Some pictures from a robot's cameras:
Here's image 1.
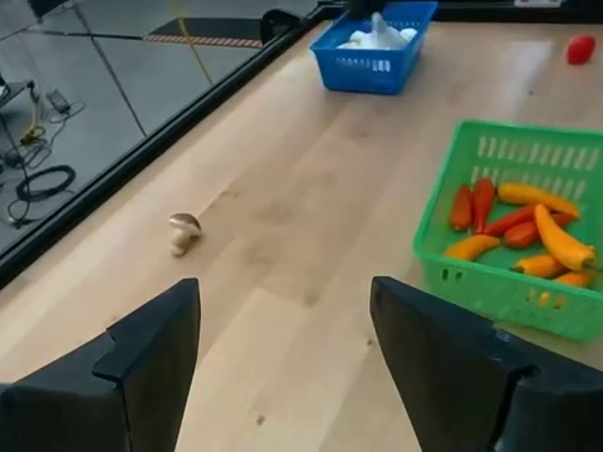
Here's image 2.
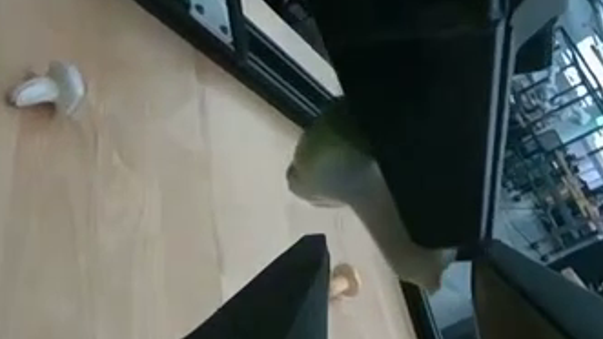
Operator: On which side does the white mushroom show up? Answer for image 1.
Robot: left
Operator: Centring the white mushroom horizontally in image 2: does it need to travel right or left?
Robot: right
